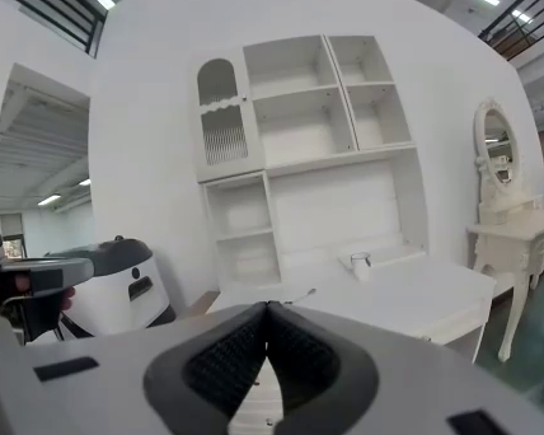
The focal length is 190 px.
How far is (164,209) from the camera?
3.523 feet

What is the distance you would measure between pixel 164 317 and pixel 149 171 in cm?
86.5

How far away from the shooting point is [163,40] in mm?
982

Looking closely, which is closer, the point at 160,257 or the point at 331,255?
the point at 331,255

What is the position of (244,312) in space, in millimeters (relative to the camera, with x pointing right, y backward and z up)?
(-15, -99, -52)

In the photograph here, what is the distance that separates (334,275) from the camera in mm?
807

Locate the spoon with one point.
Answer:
[301,293]

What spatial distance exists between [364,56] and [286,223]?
105.9 cm

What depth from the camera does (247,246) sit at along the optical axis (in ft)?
3.420

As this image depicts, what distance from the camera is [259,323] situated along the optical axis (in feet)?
0.328

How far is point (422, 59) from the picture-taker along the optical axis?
84.2cm

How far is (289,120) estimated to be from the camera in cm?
96.6

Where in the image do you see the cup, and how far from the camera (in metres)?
(361,260), 0.678 metres

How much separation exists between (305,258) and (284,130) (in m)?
0.701

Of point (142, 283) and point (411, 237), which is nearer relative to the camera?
point (142, 283)

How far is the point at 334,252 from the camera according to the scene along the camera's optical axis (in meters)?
0.992

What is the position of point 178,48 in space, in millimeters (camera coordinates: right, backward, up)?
(-652, -977, 1166)

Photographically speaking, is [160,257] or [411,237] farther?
[160,257]

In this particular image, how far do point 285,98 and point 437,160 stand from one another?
3.136ft
